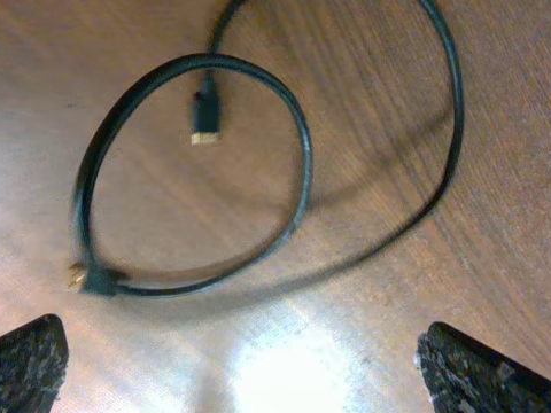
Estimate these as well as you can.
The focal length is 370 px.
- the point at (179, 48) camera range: 0.195 m.
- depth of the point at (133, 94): 0.198 m.
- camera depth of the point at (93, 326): 0.244 m.
